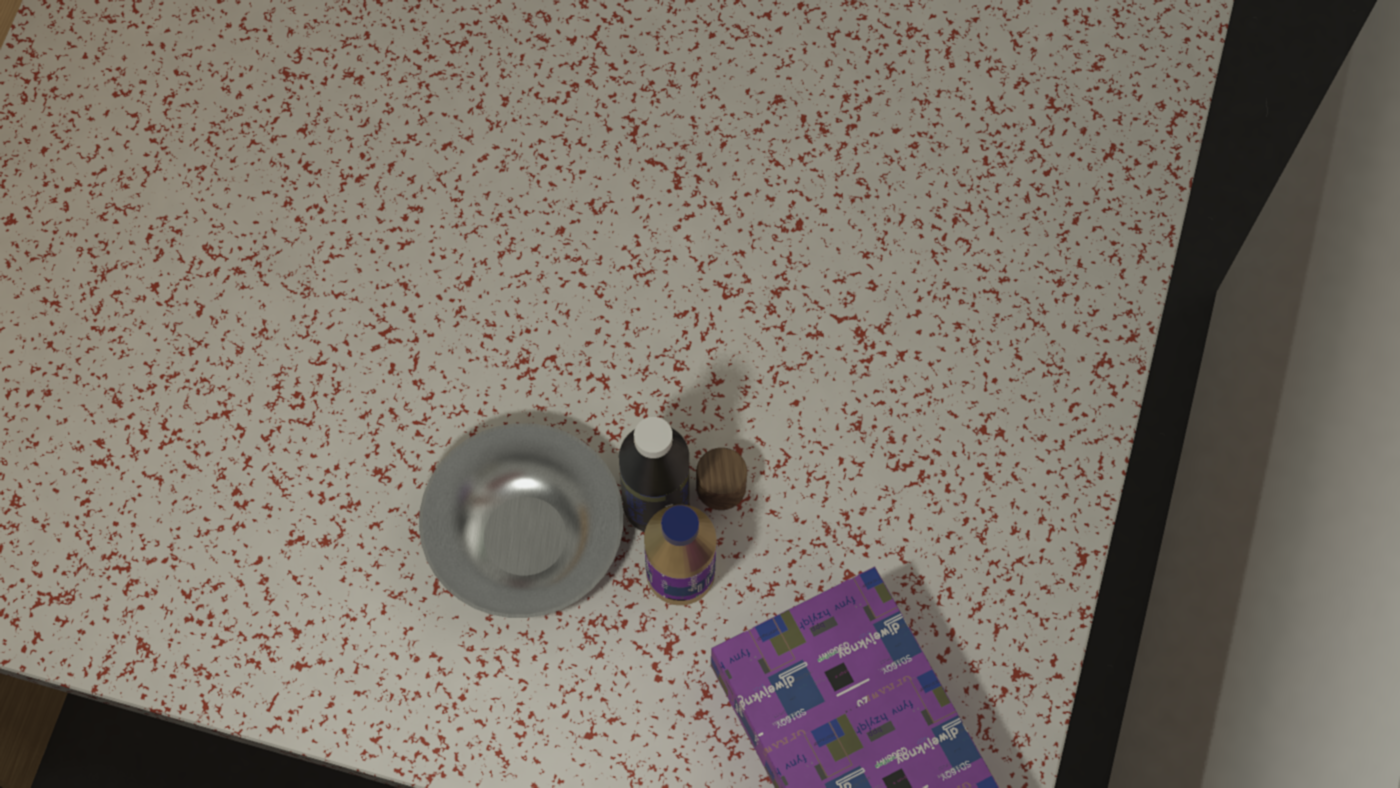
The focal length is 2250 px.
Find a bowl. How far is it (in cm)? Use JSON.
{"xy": [521, 520], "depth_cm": 192.7}
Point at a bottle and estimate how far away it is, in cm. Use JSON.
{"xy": [680, 554], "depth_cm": 180.3}
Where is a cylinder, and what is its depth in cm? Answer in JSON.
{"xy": [721, 478], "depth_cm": 190.1}
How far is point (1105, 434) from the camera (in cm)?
196.2
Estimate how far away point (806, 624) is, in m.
1.837
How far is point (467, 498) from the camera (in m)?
1.923
